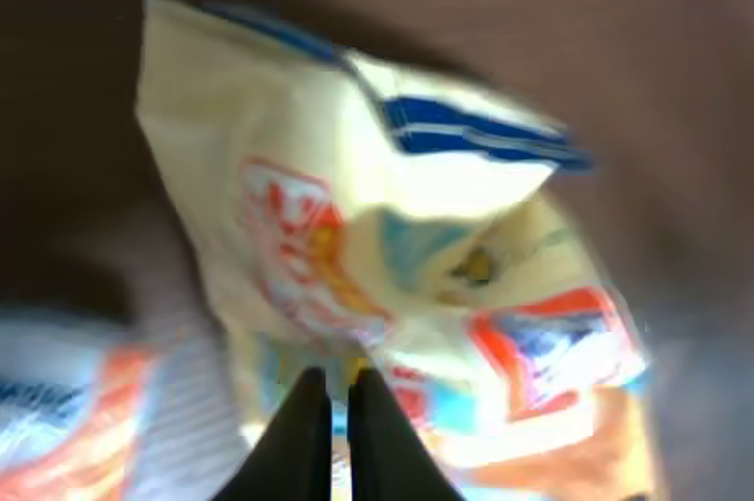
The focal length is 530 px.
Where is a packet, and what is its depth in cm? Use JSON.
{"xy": [394, 259], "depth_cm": 13.4}
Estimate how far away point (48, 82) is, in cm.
12.1
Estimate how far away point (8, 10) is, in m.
0.116
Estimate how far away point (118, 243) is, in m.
0.130
